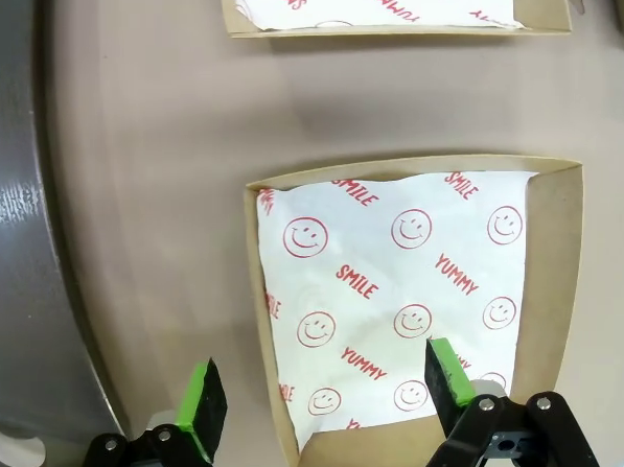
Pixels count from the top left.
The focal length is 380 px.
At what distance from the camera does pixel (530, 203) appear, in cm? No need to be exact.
Close to 16 centimeters.
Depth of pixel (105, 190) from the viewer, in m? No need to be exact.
I'd estimate 0.16 meters.
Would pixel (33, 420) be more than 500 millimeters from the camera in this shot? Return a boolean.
false
